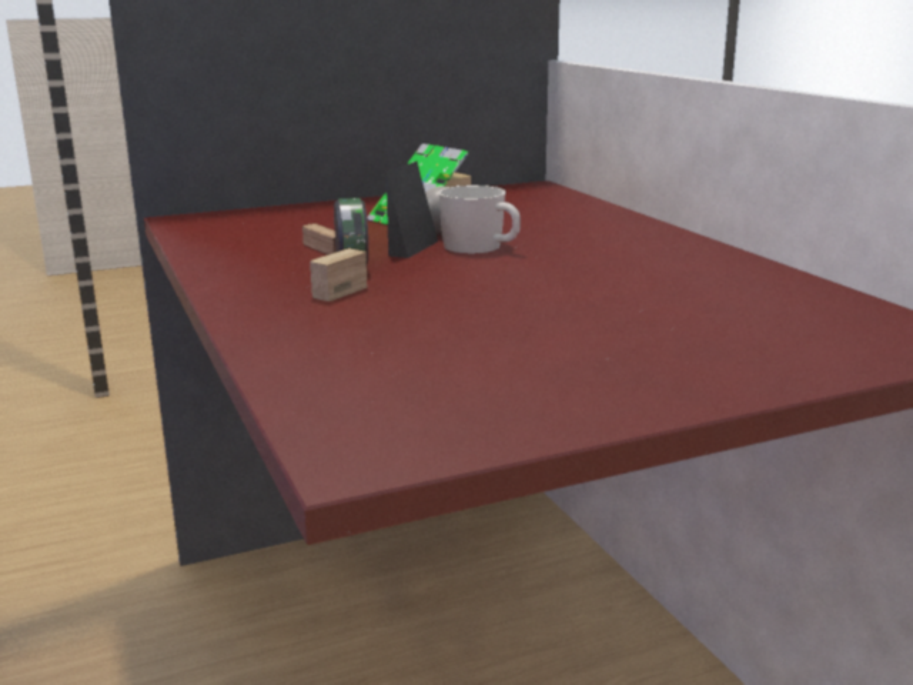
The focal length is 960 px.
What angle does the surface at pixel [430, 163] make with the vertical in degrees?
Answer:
48
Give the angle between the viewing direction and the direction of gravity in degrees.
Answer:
70
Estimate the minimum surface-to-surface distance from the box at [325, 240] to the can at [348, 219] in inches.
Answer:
0.6
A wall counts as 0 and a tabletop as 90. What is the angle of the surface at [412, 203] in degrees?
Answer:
15
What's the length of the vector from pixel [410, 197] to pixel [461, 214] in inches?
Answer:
2.9
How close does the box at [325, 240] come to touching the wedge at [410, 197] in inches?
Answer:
2.2
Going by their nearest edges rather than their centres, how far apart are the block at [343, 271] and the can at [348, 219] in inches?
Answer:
1.1
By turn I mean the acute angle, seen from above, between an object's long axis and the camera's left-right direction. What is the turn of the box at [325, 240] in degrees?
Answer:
53
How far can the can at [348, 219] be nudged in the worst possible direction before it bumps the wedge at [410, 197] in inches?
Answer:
1.3
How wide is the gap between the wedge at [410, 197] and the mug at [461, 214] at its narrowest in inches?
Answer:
0.5
